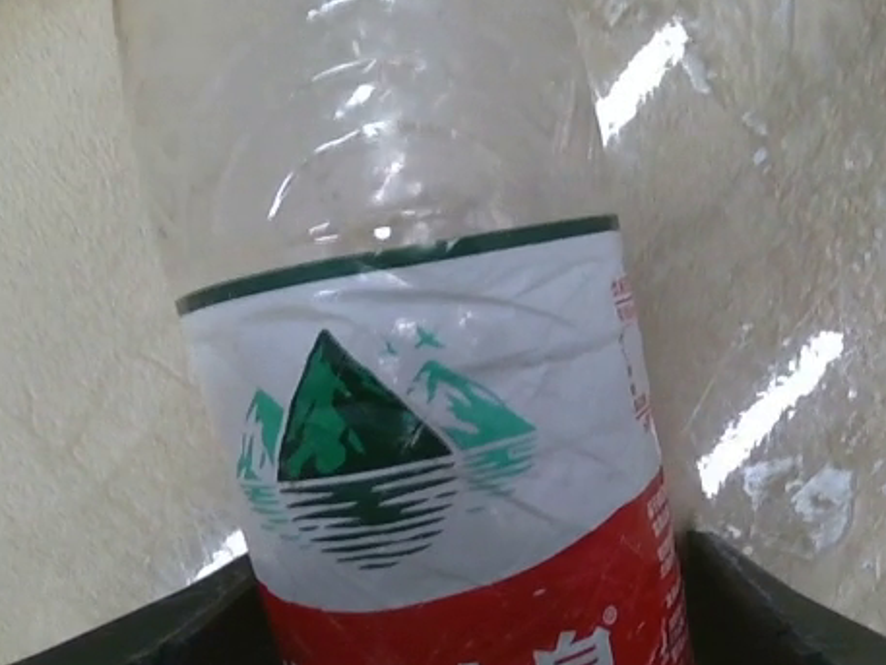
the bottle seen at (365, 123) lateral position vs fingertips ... Left by 1.2 cm.
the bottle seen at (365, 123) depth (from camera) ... 8.4 cm.
